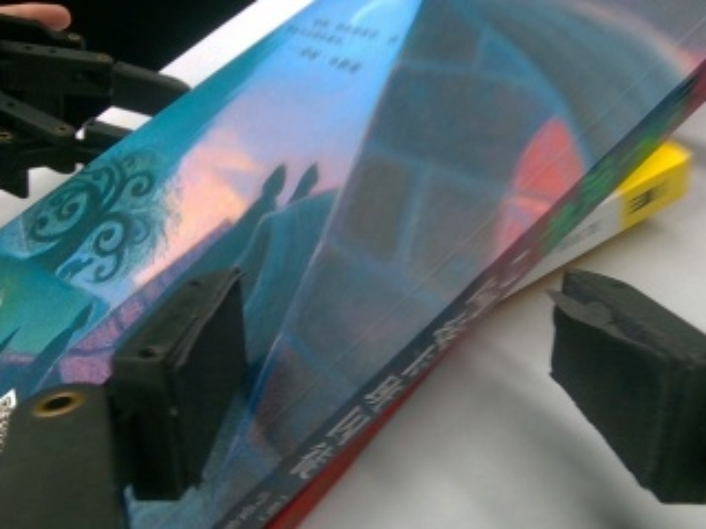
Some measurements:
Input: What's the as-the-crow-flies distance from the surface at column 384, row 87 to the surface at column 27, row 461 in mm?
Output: 143 millimetres
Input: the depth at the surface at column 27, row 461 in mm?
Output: 52 millimetres
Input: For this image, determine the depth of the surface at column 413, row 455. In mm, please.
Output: 125 millimetres
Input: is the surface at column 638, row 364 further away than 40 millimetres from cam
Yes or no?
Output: Yes
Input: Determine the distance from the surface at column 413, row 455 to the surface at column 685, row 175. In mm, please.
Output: 99 millimetres
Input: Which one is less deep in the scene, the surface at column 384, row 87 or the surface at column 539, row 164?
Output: The surface at column 539, row 164
